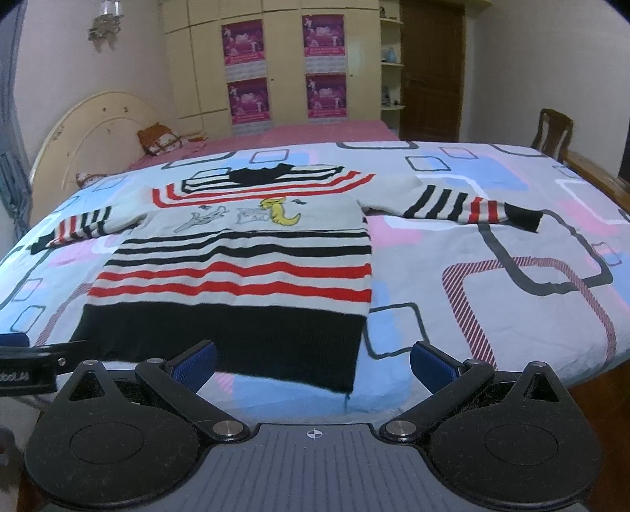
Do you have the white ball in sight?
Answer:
no
Pixel (365, 327) is it farther from camera than pixel (456, 51)?
Answer:
no
Locate a patterned bedspread and estimate the distance from the camera (cm).
Answer:
(512, 275), 28 cm
I'd like to know the distance between pixel (539, 349) and pixel (383, 58). Roughly is fine.
Answer:
around 324 cm
Where in the image can you see the sweater?
Answer:
(244, 268)
